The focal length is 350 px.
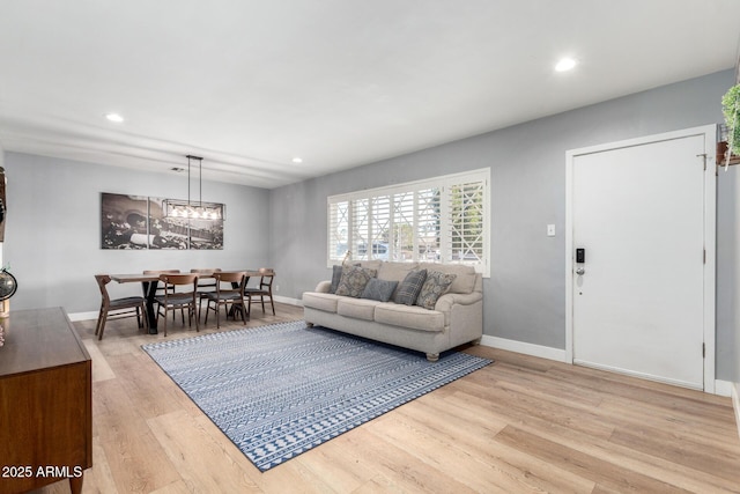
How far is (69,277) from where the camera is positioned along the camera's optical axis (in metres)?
5.49

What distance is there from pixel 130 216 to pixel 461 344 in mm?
5804

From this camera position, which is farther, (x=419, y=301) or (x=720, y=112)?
(x=419, y=301)

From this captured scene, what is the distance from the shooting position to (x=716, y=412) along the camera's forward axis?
2477mm

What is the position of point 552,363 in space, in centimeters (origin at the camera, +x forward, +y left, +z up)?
(354, -184, -118)

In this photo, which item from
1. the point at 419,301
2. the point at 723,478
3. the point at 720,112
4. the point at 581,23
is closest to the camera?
the point at 723,478

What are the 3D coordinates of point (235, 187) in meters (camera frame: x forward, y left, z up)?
(7.45, 2.86, 1.25)

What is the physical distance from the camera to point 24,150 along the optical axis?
5020mm

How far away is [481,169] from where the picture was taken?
4.24m

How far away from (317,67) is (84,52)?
1.63m

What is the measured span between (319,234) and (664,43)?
17.4 ft

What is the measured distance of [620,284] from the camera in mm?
3240

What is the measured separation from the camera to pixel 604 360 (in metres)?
3.34

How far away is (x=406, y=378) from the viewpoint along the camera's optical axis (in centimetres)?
310

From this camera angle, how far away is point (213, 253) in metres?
7.11

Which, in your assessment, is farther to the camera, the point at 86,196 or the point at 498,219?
the point at 86,196

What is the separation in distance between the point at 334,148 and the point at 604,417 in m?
4.14

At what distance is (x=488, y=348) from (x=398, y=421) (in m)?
2.11

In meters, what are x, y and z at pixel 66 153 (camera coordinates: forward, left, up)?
(5.10, 4.41, 1.36)

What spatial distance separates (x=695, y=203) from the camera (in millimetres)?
2863

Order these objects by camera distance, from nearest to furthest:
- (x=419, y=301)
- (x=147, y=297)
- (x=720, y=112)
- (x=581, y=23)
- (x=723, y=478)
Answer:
(x=723, y=478), (x=581, y=23), (x=720, y=112), (x=419, y=301), (x=147, y=297)

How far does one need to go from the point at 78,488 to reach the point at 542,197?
4.12 m

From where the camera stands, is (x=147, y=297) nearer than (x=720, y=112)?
No
